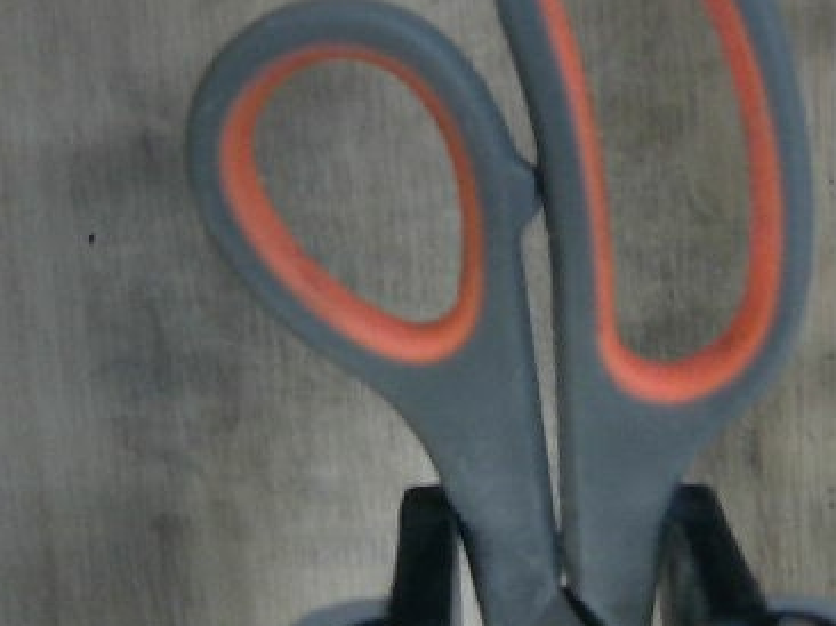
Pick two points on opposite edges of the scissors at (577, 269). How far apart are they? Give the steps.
Real span ≈ 6.8 cm
Opposite edges: (385, 396), (803, 121)
Span in pixels = sqrt((803 - 385)^2 + (396 - 121)^2) = 500 px
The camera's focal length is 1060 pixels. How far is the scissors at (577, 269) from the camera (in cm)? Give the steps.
Depth = focal length * real span / span in pixels = 1060 * 6.8 / 500 = 14.4 cm
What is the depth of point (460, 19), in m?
0.19
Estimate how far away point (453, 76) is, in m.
0.14
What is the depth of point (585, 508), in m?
0.14
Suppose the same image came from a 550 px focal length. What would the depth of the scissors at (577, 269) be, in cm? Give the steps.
Depth = focal length * real span / span in pixels = 550 * 6.8 / 500 = 7.5 cm
